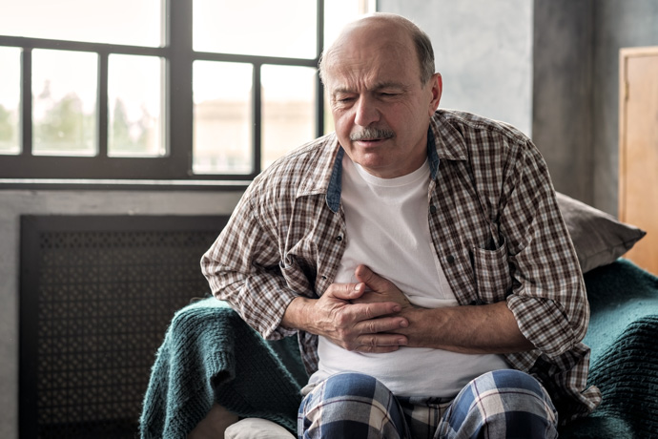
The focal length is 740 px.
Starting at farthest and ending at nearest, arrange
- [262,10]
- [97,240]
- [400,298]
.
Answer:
1. [262,10]
2. [97,240]
3. [400,298]

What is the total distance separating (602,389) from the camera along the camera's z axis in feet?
5.48

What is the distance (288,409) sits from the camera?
1.70 metres

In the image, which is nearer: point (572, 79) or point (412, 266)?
point (412, 266)

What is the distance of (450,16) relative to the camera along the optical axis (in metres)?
3.26

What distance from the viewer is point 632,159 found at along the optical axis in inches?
116

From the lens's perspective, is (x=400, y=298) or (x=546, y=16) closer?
(x=400, y=298)

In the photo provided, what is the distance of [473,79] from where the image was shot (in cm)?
319

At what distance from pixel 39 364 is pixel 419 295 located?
169 centimetres

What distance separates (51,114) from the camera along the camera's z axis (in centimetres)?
286

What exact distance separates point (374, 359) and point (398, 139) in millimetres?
457

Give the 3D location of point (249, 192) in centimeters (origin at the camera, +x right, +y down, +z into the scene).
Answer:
(-18, -6, 171)

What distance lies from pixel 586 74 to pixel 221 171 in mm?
1635

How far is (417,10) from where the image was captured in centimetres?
340

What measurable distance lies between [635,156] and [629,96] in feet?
0.79

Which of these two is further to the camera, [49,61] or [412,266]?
[49,61]

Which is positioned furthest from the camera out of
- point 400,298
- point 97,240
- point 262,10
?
point 262,10

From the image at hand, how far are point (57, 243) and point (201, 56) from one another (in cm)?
97

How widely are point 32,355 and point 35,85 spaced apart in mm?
1020

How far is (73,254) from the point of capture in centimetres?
270

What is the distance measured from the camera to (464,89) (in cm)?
324

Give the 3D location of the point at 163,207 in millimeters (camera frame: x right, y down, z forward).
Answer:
(-631, -45, 2812)

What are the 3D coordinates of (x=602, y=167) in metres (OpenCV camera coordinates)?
(1.18, -0.22, 3.19)
